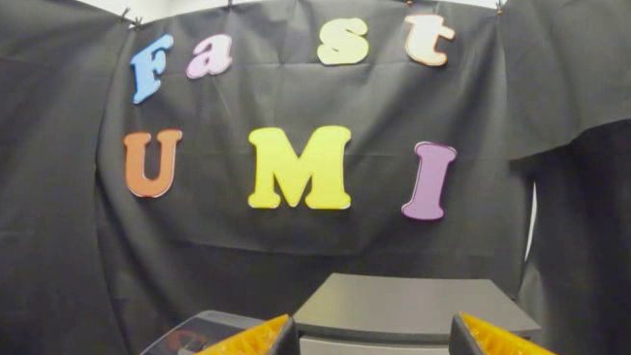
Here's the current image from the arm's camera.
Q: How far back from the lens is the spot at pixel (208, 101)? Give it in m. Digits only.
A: 1.215
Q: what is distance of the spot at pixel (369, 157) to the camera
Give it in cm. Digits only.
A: 103.6
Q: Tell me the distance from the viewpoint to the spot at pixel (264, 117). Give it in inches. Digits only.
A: 44.3
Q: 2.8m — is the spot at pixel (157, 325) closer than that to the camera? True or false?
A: true
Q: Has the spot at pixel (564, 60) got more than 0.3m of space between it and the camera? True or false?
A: true
